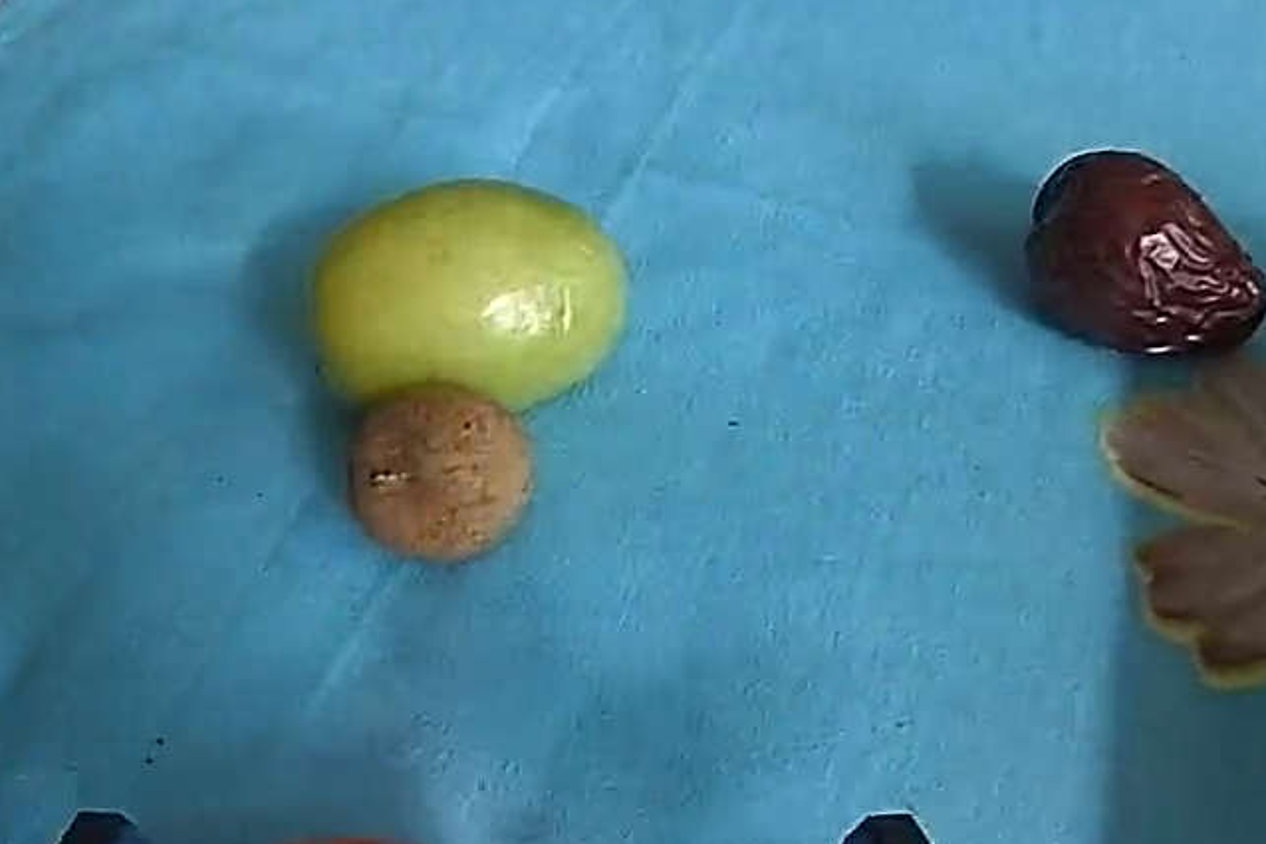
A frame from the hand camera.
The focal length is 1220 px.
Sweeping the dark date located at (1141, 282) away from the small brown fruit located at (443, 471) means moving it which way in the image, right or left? right
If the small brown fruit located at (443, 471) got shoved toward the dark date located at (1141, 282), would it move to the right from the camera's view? yes
